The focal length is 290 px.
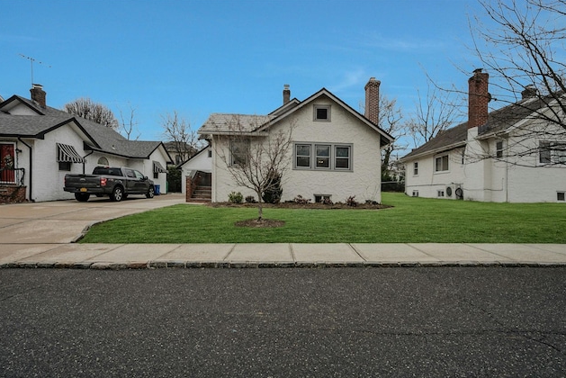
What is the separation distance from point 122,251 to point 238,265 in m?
2.66

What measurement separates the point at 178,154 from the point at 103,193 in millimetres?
34576

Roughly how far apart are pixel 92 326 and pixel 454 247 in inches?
258

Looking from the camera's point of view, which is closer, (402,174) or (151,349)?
(151,349)

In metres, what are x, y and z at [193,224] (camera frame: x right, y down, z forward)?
(-2.72, 1.09, 8.85)

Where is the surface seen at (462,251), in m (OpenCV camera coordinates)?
(3.67, 1.28, 5.95)

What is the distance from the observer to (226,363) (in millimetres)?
2352

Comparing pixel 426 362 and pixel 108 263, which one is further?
pixel 108 263

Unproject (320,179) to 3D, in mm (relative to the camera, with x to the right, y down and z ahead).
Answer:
(2099, -526, 16130)

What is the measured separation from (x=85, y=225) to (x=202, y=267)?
19.6ft

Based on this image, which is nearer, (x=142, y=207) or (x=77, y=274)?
(x=77, y=274)

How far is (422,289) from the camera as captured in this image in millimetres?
4040

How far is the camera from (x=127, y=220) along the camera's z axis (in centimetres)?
943

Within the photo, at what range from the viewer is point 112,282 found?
434cm

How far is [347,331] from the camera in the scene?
2.88m

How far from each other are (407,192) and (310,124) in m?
16.2

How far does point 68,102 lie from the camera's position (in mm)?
46992

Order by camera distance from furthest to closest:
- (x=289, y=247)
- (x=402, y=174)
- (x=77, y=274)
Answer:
1. (x=402, y=174)
2. (x=289, y=247)
3. (x=77, y=274)

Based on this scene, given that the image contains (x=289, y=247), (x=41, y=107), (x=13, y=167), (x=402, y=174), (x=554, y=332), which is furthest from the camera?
(x=402, y=174)

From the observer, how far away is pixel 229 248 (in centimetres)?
617

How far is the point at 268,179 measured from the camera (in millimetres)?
11007

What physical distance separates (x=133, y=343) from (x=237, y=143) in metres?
13.4

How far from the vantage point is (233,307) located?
3452 millimetres
